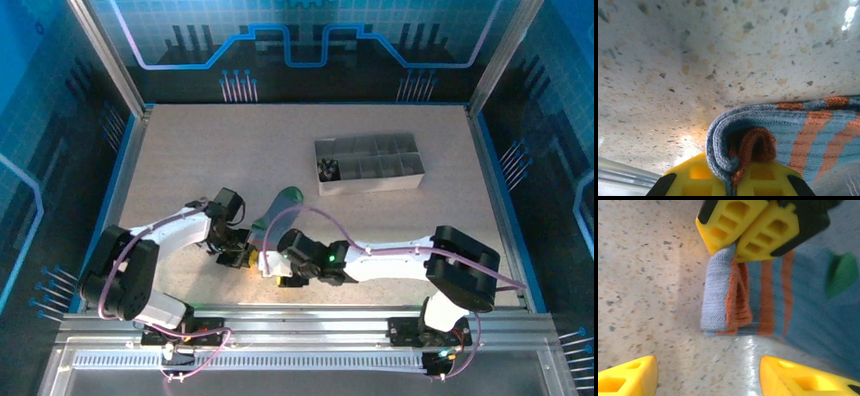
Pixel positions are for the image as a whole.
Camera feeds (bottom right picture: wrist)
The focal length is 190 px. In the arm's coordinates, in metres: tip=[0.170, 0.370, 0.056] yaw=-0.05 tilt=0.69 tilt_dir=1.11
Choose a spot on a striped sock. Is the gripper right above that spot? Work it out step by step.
Striped sock: at (745, 307)
Going straight down, the gripper lands at: (688, 353)
Error right in the image ~ 0.034 m
Error up in the image ~ 0.032 m
Image right, in the arm's axes = (cos(yaw), sin(yaw)) = (cos(-0.05), sin(-0.05)) = (0.999, -0.050)
Image up, in the arm's axes = (-sin(yaw), cos(yaw)) = (0.050, 0.999)
Move = error right * image right + error up * image up = 0.034 * (0.999, -0.050) + 0.032 * (0.050, 0.999) = (0.036, 0.030) m
Target = tip + move = (0.170, 0.370) + (0.036, 0.030) = (0.206, 0.400) m
Length of the move = sqrt(0.036**2 + 0.030**2) = 0.047 m
Lined up (within 0.02 m)? 0.047 >= 0.02, so no
